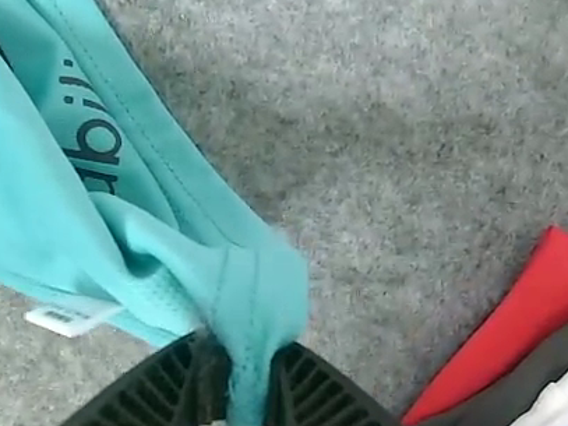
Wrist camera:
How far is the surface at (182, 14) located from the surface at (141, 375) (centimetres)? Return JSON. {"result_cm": 12.7}
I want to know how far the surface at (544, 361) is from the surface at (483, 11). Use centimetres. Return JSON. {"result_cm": 11.5}
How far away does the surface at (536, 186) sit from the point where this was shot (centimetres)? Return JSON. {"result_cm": 22.1}
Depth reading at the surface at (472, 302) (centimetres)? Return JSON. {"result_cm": 22.6}
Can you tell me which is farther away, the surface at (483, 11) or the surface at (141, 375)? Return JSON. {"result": "surface at (483, 11)"}
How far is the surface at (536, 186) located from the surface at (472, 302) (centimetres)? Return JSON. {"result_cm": 4.6}
